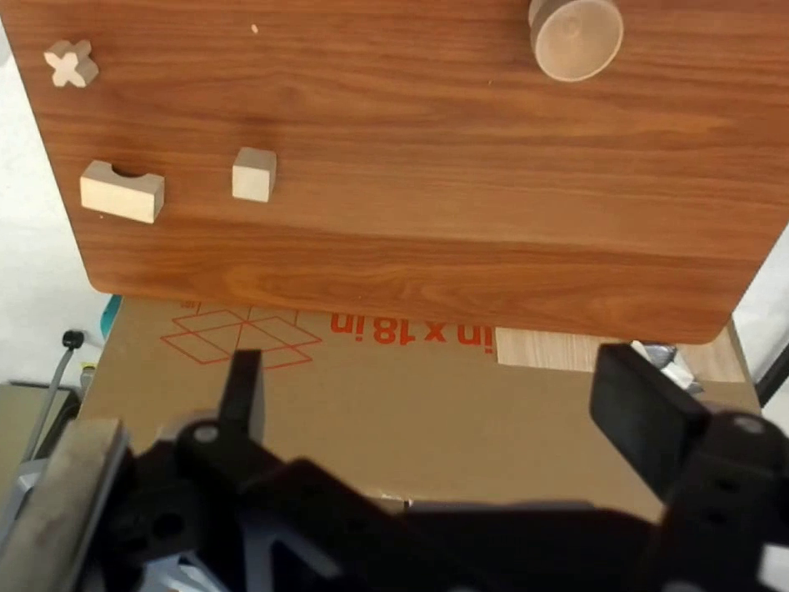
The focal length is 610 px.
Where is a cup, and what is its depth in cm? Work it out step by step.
Position in the image: (577, 37)
Edge pixels: (530, 41), (621, 41)
Span in pixels = 621 - 530 = 91 px
Real span ≈ 4.9 cm
Distance = focal length * real span / span in pixels = 610 * 4.9 / 91 = 32.8 cm
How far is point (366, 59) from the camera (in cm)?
43.2
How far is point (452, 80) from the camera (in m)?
0.433
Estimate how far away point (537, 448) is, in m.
0.525
